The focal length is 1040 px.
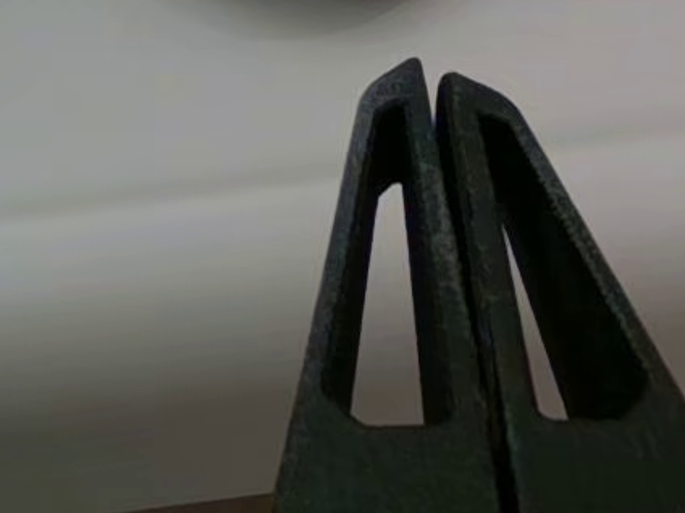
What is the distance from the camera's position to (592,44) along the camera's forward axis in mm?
248

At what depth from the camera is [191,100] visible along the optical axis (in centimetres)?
24.5

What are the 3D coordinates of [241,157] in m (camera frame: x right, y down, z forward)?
(-0.022, -0.023, 0.232)

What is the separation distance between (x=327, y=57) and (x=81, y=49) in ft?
0.206

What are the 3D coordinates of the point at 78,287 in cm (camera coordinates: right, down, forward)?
(-5.3, 0.6, 21.4)

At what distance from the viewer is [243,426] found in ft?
0.758

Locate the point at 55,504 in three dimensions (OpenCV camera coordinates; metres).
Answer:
(-0.064, 0.055, 0.242)

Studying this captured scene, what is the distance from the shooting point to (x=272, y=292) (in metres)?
0.214

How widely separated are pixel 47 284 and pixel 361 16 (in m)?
0.104

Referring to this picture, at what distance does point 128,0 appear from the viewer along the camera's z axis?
10.70 inches

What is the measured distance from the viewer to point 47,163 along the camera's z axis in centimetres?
23.5

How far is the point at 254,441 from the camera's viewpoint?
0.772 ft

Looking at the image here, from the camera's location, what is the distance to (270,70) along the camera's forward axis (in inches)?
9.84

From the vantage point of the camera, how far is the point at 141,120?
0.795 ft
